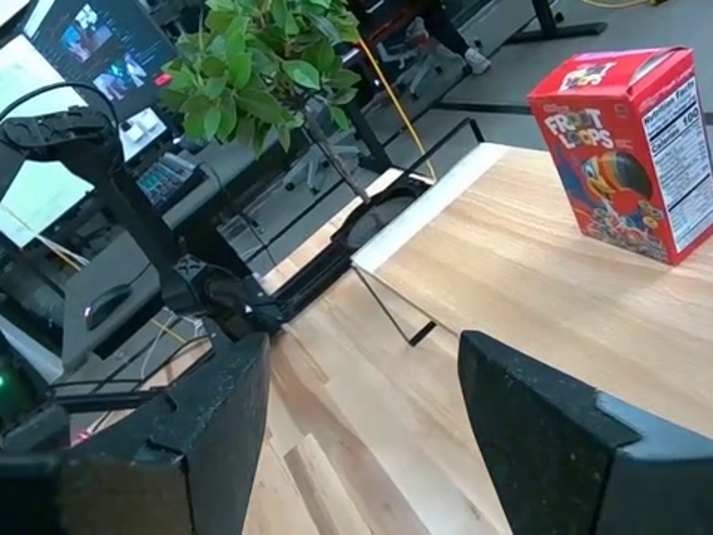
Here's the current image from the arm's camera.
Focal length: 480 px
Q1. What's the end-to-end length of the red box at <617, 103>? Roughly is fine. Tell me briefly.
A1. I make the red box at <617, 103> about 0.13 metres.

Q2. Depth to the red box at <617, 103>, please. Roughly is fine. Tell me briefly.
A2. It's roughly 0.25 metres from the lens.

